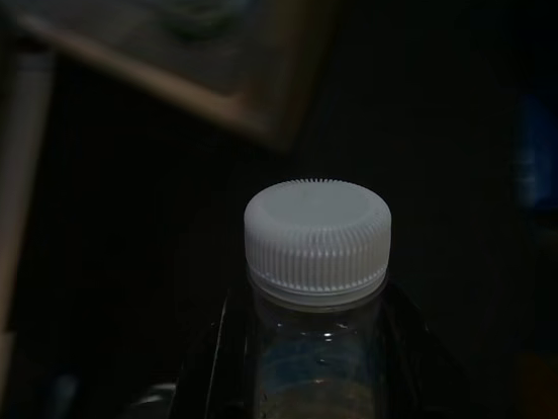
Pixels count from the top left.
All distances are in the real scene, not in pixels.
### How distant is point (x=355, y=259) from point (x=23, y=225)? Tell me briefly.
Looks like 22.4 in.

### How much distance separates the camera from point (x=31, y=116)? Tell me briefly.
Looks like 21.0 in.

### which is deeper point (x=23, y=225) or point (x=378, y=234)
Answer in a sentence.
My answer is point (x=23, y=225).

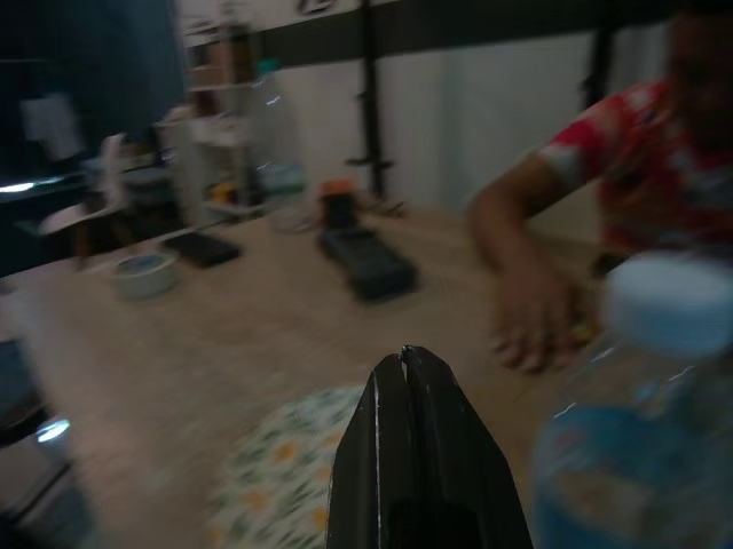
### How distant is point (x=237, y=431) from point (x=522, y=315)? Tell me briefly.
Looks like 9.0 in.

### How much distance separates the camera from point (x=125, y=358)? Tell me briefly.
Looks like 15.8 in.

